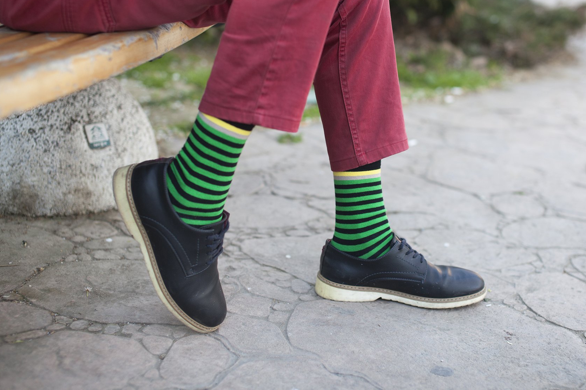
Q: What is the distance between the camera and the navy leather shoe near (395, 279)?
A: 1486 mm
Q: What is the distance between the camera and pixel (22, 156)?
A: 1647 mm
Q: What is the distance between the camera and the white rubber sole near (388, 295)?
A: 1503 mm
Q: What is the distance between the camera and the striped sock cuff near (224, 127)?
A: 1256 mm
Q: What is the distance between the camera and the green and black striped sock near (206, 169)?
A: 1280 mm
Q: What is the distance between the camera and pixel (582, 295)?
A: 1576 mm
